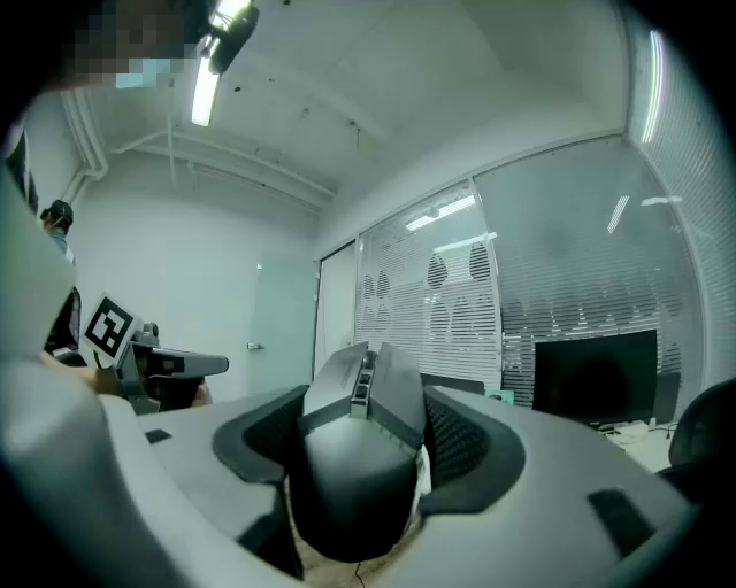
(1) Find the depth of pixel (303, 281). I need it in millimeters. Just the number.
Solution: 2369
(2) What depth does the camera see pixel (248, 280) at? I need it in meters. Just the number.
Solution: 1.912
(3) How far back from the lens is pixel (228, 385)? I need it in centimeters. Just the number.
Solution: 155.1
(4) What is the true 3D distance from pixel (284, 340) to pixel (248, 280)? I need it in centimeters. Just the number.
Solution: 88.4
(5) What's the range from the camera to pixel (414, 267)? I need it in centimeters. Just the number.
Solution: 131.2
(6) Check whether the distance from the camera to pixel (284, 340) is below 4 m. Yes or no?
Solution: Yes.
